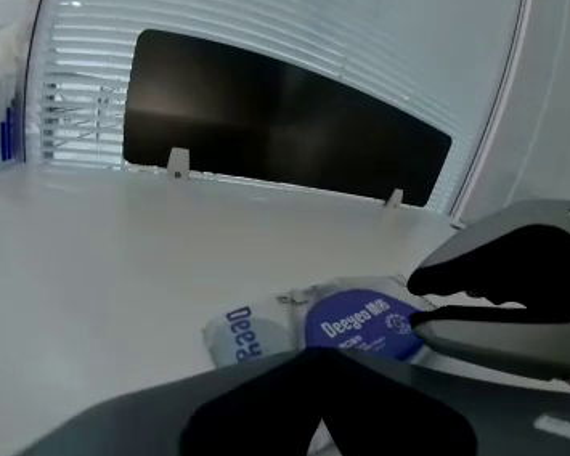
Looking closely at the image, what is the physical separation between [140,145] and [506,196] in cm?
100.8

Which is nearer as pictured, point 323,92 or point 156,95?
point 156,95

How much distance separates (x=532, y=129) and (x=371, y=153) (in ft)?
1.952

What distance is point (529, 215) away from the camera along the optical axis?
0.087 m

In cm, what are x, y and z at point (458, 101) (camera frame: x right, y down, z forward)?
(49.5, -38.0, 55.4)

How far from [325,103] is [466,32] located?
0.512m

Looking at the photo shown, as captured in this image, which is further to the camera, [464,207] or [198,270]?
[464,207]

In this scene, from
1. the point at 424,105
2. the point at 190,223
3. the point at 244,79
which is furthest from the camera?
the point at 424,105

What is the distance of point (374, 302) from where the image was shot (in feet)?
0.611

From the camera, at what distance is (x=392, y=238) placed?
401mm

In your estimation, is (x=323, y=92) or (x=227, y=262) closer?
(x=227, y=262)

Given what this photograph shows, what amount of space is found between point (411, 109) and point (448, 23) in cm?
27.5

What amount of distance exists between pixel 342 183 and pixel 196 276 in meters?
0.419

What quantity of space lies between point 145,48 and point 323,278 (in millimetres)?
442

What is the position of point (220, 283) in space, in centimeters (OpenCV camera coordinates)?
(-5.8, 4.9, 21.4)

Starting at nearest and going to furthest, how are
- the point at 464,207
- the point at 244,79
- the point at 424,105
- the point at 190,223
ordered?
the point at 190,223, the point at 244,79, the point at 424,105, the point at 464,207

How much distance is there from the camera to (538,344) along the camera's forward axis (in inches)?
2.23

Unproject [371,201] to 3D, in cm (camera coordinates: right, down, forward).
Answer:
(22.2, -7.0, 59.4)

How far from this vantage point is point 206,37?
362 millimetres

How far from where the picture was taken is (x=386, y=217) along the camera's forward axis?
0.509 metres

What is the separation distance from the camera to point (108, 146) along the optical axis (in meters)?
0.404

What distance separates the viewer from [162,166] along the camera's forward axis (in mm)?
423

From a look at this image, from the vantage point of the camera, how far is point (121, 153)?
41.1 centimetres
